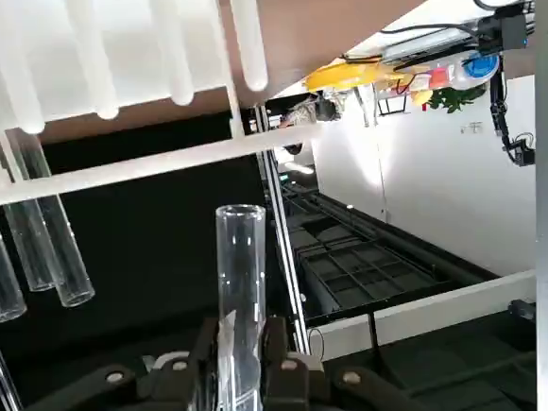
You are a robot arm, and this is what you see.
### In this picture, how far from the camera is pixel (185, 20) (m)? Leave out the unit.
0.172

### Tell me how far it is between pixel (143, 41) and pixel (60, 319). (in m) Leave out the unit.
1.481

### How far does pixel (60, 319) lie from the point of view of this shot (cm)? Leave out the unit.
134.6

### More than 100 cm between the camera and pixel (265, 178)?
yes

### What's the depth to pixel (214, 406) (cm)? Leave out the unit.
14.5

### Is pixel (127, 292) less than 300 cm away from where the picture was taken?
yes

